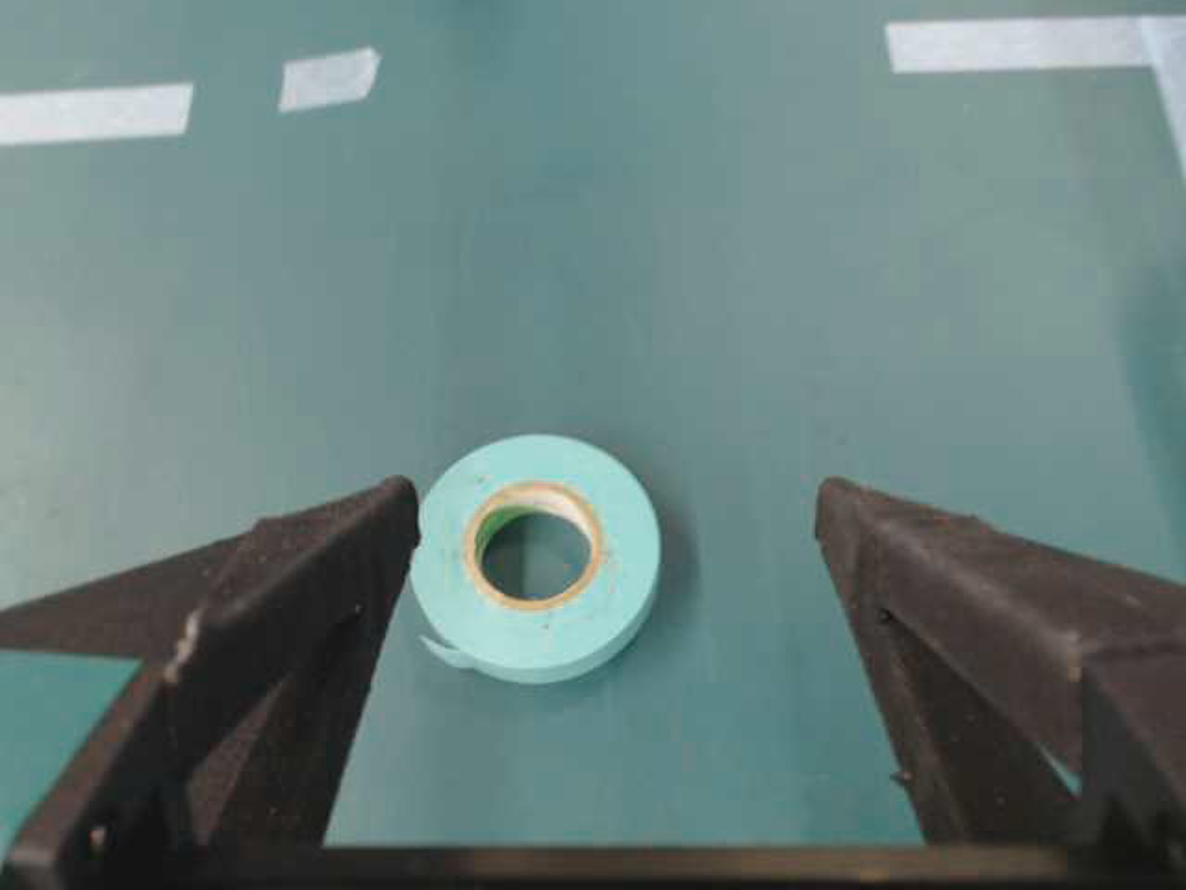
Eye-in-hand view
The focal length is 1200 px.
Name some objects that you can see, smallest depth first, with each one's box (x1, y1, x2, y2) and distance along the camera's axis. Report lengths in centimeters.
1. green tape roll: [411, 436, 660, 684], 24.6 cm
2. white tape strip: [886, 17, 1149, 72], 32.7 cm
3. white tape strip: [0, 83, 193, 146], 33.3 cm
4. white tape strip: [278, 48, 382, 113], 33.4 cm

